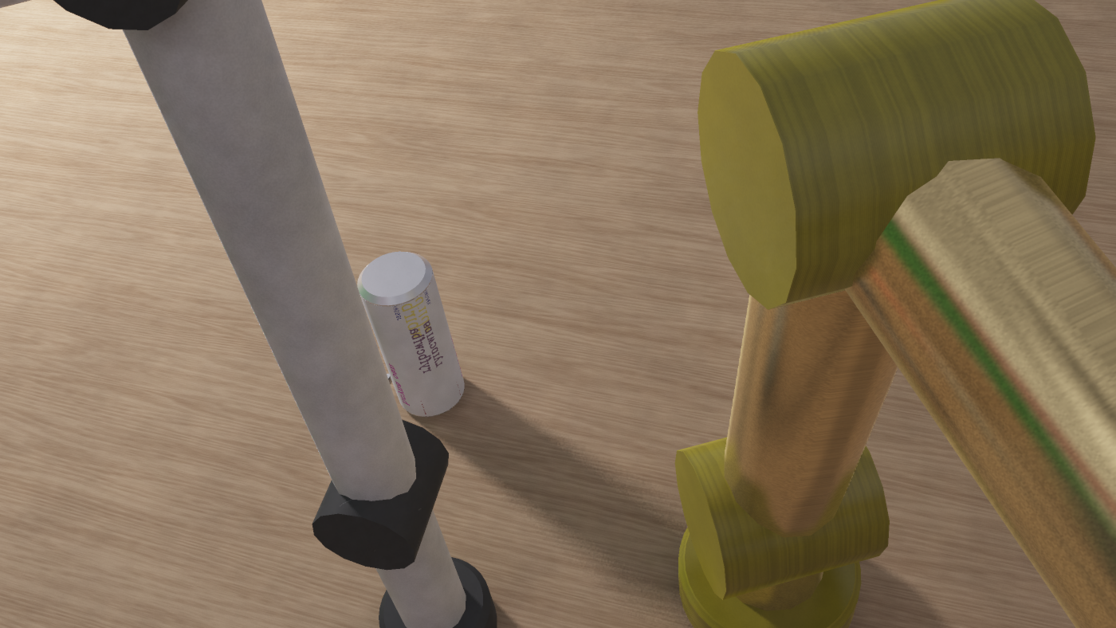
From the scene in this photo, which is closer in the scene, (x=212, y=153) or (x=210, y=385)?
(x=212, y=153)

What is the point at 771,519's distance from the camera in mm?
464

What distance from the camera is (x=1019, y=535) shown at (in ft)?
0.838

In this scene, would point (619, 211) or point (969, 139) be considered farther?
point (619, 211)

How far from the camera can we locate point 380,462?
1.400ft

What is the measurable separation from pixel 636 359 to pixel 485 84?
0.442 m

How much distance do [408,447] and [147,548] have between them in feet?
1.062

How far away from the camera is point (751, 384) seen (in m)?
0.393

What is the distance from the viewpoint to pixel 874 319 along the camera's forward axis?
27.9 cm

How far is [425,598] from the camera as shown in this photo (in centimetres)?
52.2

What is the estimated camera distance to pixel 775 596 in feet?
1.747

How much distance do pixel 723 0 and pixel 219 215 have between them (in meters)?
0.919

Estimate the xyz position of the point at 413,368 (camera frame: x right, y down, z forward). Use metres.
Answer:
(-0.106, 0.040, 0.669)

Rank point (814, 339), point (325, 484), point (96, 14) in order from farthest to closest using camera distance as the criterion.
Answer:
point (325, 484) → point (814, 339) → point (96, 14)

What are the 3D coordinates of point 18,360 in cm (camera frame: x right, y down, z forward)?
(-47.5, 4.1, 80.7)

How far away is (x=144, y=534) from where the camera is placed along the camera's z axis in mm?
670

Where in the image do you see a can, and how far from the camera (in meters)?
[412,332], 0.642 meters

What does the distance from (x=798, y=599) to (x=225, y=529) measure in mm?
403
